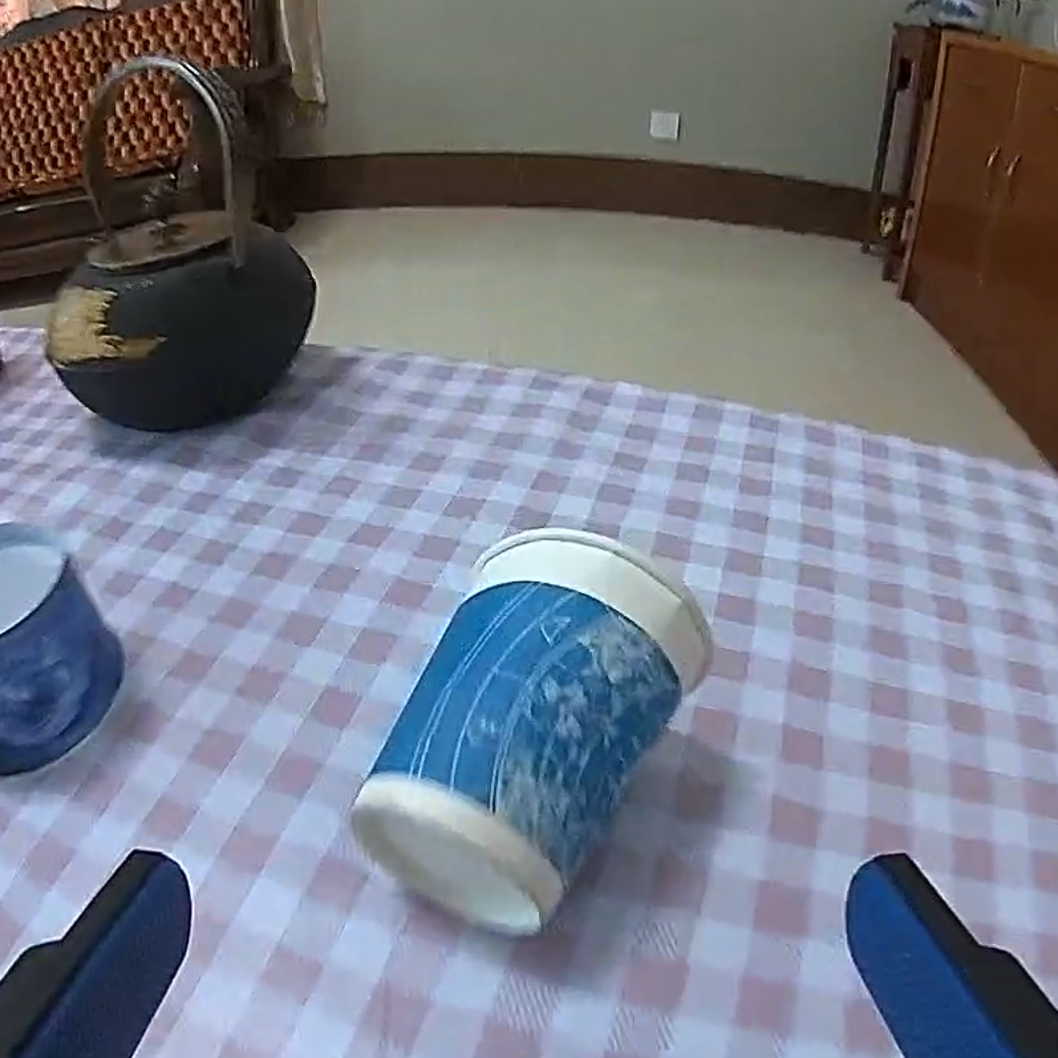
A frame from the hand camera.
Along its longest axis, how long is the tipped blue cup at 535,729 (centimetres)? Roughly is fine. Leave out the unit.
10
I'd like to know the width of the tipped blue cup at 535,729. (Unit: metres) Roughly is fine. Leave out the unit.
0.05
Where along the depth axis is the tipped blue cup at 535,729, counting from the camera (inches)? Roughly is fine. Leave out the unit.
7
